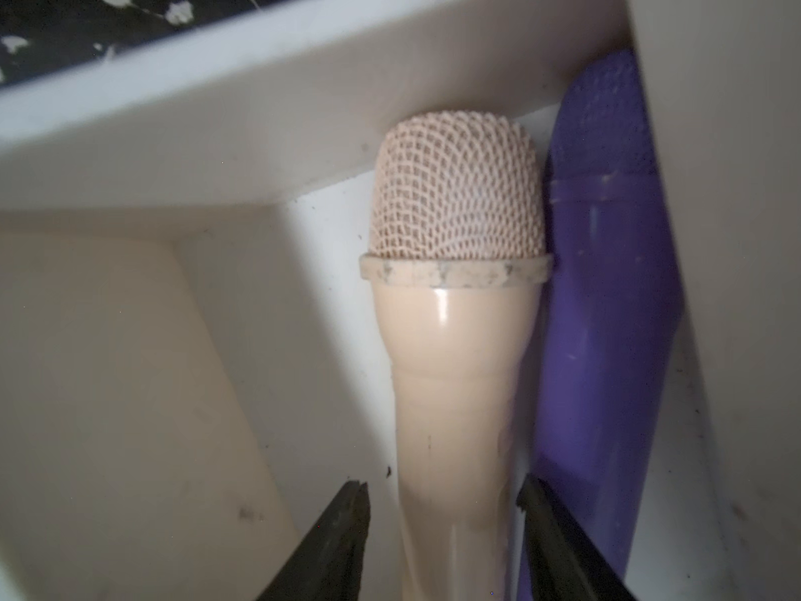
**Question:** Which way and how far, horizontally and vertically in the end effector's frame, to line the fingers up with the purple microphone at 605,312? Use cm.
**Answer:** Right 3.4 centimetres / up 4.9 centimetres.

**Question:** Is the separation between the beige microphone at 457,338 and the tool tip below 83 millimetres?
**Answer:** Yep.

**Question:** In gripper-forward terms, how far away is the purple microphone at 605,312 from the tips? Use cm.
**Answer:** ~1.2 centimetres.

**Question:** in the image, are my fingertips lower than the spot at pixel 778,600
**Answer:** Nope.

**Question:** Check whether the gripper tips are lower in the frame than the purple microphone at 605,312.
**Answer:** Yep.

